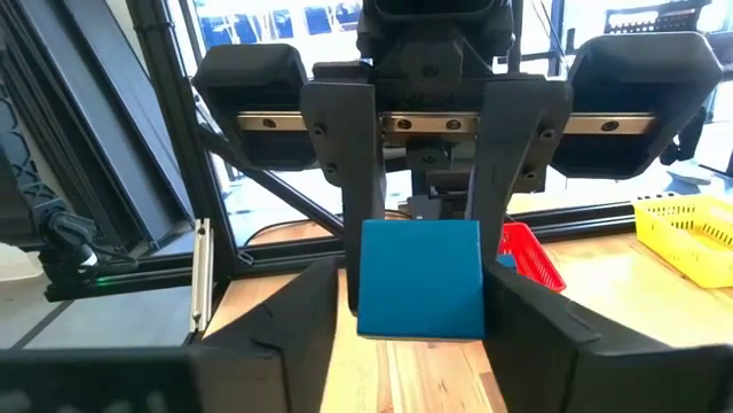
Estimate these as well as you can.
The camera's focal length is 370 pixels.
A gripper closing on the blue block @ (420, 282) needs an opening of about 0.031 m.
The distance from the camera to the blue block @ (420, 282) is 0.096 m.
